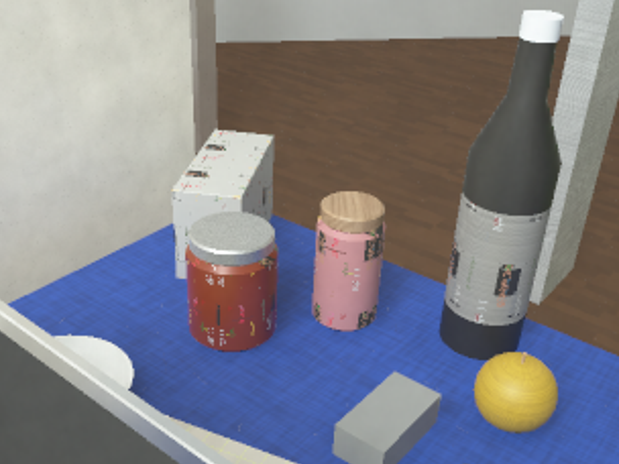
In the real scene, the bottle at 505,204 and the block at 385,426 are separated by 20 cm, point to point.
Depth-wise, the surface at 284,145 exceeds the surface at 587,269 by 66 cm.
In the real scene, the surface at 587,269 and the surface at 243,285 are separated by 170 cm, point to point.
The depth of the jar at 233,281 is 65 cm.
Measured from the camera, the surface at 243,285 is 66 cm away.
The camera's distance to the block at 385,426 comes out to 58 cm.
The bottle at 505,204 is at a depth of 63 cm.
